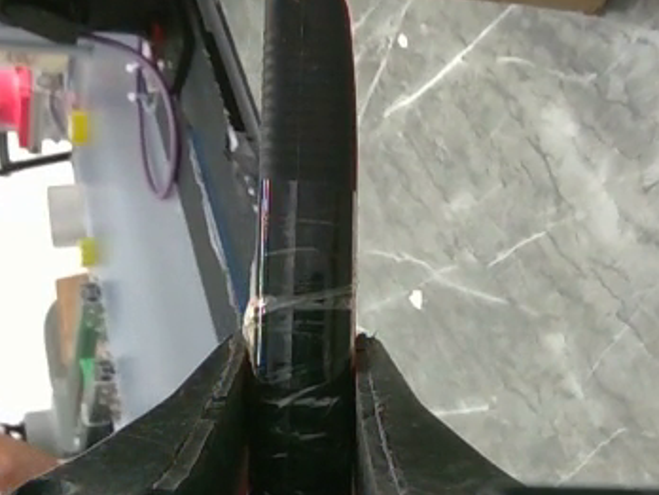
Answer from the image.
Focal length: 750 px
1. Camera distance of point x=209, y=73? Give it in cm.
Approximately 53.9 centimetres.
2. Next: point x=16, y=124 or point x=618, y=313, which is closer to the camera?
Point x=618, y=313 is nearer the lens.
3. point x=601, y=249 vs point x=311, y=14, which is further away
The more distant is point x=601, y=249.
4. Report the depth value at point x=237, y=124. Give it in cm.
The camera is 50.9 centimetres from point x=237, y=124.
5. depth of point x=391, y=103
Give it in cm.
Looks like 32.0 centimetres.
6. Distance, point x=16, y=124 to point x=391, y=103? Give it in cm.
Around 142.7 centimetres.
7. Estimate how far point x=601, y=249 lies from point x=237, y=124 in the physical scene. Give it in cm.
Approximately 33.4 centimetres.
